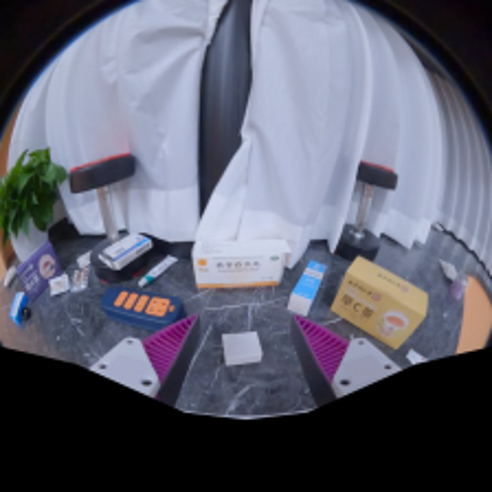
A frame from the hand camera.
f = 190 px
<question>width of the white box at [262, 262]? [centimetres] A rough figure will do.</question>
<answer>It's about 9cm across.</answer>
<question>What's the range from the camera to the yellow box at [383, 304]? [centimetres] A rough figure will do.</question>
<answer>It's 24cm away.</answer>
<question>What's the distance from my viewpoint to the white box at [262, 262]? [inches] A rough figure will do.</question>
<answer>14in from the camera.</answer>
